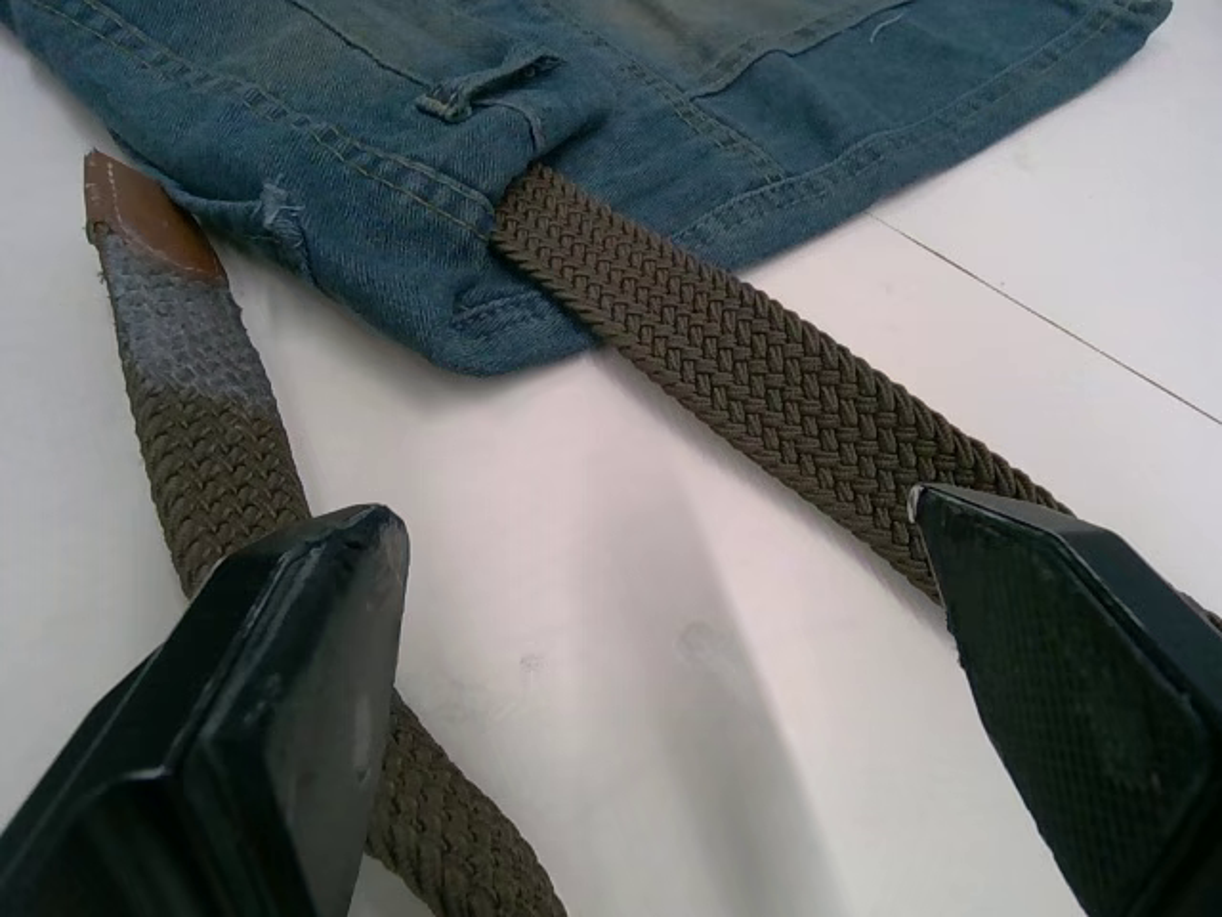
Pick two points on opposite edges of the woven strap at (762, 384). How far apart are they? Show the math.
Real span ~ 3.4 cm
Endpoints: (723, 437), (808, 324)
Span in pixels = sqrt((808 - 723)**2 + (437 - 324)**2) = 141 px
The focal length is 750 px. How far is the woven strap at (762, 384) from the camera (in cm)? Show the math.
Distance from the camera = focal length * real span / span in pixels = 750 * 3.4 / 141 = 18.1 cm
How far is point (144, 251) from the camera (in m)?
0.170
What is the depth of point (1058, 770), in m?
0.070
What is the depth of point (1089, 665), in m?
0.065
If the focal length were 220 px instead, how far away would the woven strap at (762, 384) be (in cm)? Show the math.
Distance from the camera = focal length * real span / span in pixels = 220 * 3.4 / 141 = 5.3 cm
